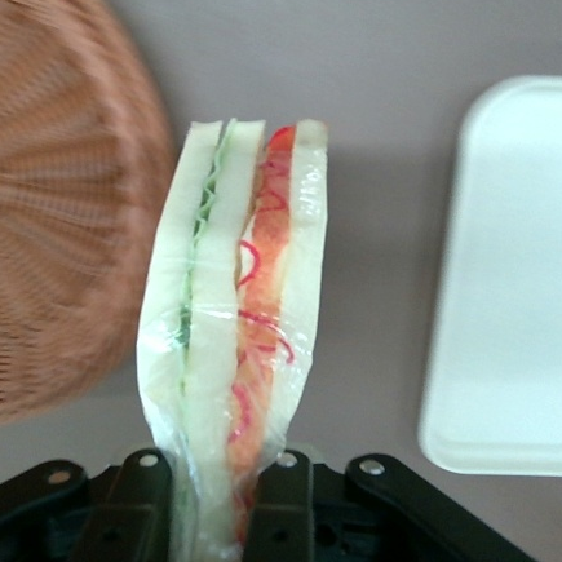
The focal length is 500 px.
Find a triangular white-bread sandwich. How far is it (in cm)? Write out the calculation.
Position in the image: (231, 300)
Opposite edges: (140, 332), (311, 347)
Apparent size = √((311 − 140)² + (347 − 332)²) = 172 px
Actual size ≈ 4.2 cm
Distance from the camera = focal length × actual size / apparent size = 500 × 4.2 / 172 = 12.2 cm
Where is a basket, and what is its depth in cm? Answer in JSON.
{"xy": [7, 154], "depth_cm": 28.6}
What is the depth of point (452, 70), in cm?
27.8
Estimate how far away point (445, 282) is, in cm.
31.7
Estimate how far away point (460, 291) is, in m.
0.32
